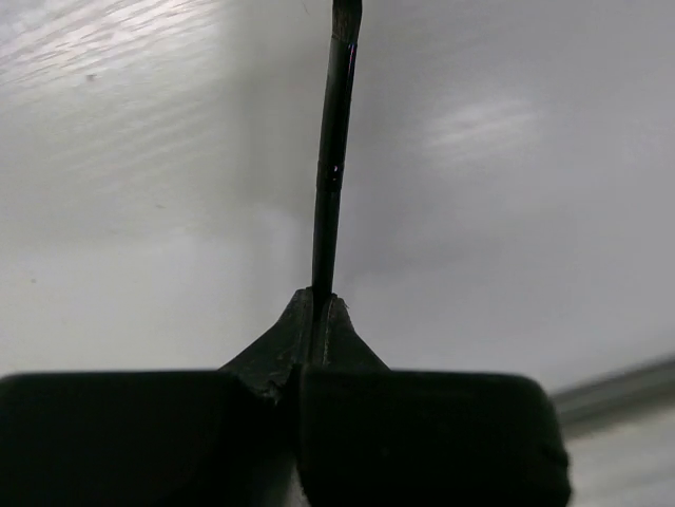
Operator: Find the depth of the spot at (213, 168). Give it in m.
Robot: roughly 0.158 m
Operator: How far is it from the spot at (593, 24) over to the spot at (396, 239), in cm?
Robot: roughly 11.0 cm
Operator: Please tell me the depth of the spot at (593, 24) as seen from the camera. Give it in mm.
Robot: roughly 151 mm
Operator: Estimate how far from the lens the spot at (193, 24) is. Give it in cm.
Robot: roughly 13.1 cm
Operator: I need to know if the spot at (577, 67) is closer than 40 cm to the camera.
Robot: yes
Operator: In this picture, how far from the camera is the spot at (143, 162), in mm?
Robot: roughly 153 mm
